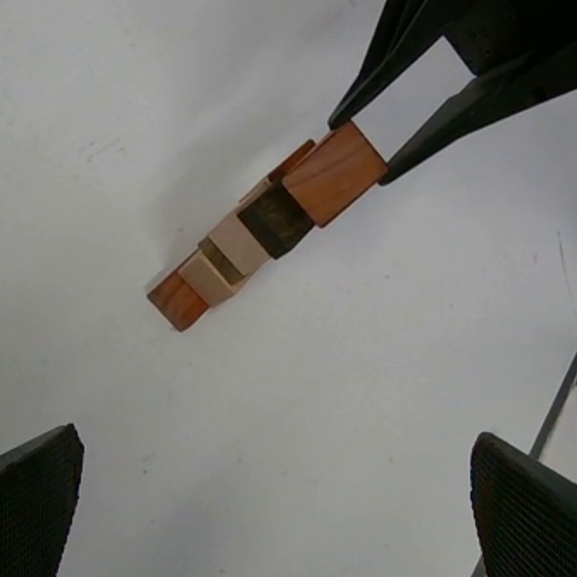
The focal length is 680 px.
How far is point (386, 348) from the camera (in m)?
0.49
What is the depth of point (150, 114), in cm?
42.2
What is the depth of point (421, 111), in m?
0.58
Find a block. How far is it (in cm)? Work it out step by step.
Pixel: (333, 176)
Opposite edges: (300, 204), (369, 144)
Apparent size = √((369 - 300)² + (204 - 144)²) = 91 px
Actual size ≈ 4.1 cm
Distance from the camera = focal length × actual size / apparent size = 680 × 4.1 / 91 = 30.6 cm
